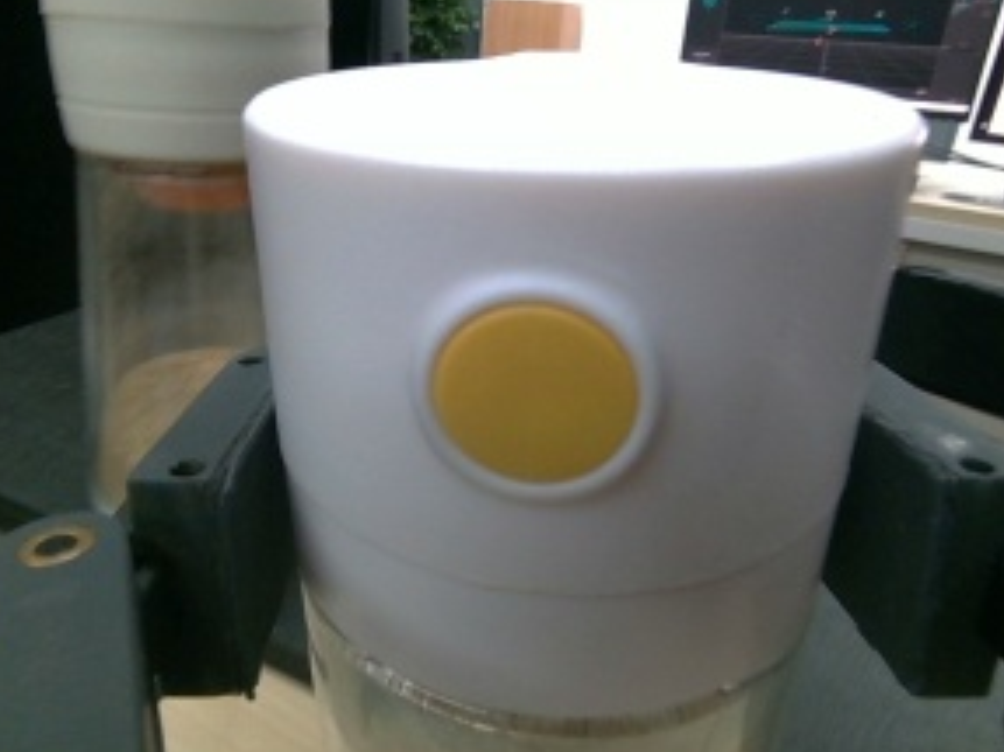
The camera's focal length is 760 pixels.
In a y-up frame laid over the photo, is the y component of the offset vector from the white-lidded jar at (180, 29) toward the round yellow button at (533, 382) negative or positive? negative
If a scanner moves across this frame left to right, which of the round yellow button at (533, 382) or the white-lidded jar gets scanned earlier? the white-lidded jar
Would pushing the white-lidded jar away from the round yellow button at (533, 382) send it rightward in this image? no
